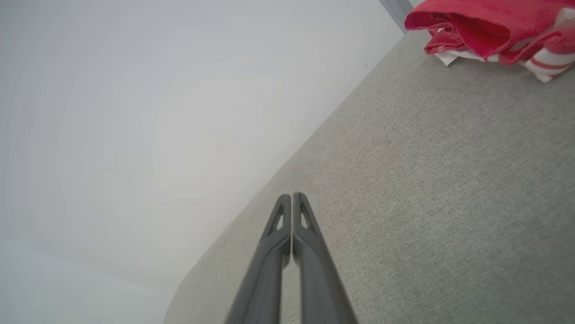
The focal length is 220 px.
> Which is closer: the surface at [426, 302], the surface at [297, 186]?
the surface at [426, 302]
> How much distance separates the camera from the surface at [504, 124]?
14.8 centimeters
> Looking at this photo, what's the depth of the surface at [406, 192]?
18.1 centimeters
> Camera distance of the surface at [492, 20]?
15.3 centimeters
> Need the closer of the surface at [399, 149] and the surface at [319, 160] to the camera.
the surface at [399, 149]
